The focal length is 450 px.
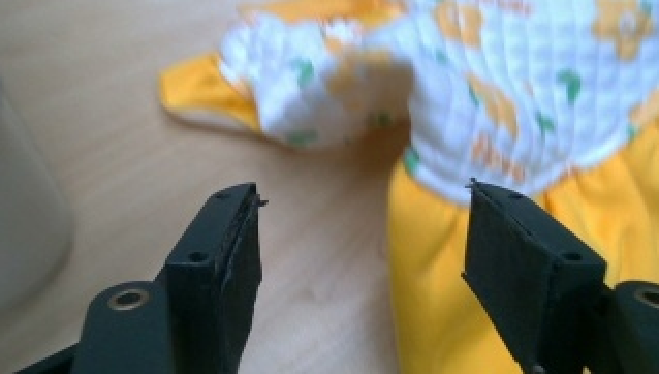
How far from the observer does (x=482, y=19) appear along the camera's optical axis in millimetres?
200

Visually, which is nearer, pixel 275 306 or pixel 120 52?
pixel 275 306

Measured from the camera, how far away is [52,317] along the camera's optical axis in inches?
6.61

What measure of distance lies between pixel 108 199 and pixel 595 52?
0.746ft

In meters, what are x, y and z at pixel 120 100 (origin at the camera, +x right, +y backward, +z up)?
(-0.112, -0.238, 0.047)

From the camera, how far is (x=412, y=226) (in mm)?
164

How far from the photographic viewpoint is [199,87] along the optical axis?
0.760 ft

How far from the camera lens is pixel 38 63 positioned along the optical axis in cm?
25.3

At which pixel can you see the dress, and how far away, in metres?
(542, 108), 0.190 metres

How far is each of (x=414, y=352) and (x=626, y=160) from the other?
126mm

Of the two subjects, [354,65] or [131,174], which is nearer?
[354,65]

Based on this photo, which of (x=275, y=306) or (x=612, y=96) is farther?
(x=612, y=96)

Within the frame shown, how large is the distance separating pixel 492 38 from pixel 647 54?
0.242ft

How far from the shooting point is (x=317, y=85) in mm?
187

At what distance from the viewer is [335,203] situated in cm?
20.5

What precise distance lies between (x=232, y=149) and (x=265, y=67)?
0.144 ft

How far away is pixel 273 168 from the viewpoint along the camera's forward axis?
215 millimetres

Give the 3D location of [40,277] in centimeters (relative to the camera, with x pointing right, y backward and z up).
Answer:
(-11.1, -16.7, -3.5)
